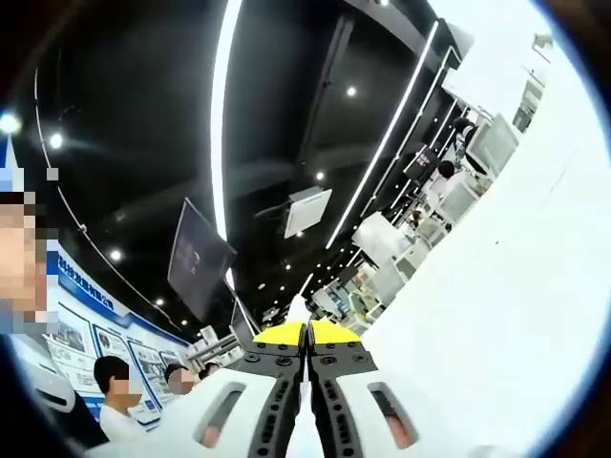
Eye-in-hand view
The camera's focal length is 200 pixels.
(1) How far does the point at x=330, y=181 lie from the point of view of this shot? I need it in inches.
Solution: Around 152.1 in
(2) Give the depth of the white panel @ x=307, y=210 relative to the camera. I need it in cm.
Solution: Around 362.2 cm
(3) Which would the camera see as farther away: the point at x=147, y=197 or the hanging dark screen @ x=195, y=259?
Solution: The point at x=147, y=197
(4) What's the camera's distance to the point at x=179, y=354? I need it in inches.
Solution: Around 121.5 in
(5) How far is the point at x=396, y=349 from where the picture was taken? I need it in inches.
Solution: Around 11.3 in
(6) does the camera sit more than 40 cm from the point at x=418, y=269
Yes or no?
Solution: Yes
